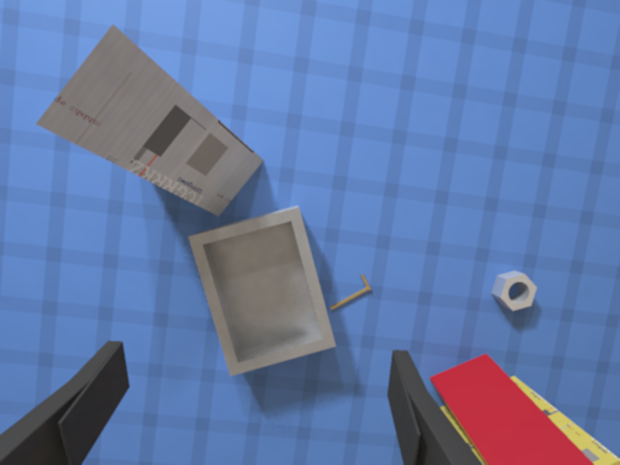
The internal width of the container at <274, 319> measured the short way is 61 millimetres.
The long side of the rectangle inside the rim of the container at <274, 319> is 86 millimetres.
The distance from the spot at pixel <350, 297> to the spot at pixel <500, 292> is 115 millimetres.
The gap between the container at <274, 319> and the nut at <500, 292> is 131 millimetres.
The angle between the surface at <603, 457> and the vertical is 0 degrees.
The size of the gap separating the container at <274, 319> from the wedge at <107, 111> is 7 millimetres.
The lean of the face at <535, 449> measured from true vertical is 13 degrees.
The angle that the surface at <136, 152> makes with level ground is 58 degrees.
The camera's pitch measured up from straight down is 7 degrees.
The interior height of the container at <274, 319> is 22 millimetres.
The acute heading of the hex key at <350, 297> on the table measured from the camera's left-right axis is 28 degrees.
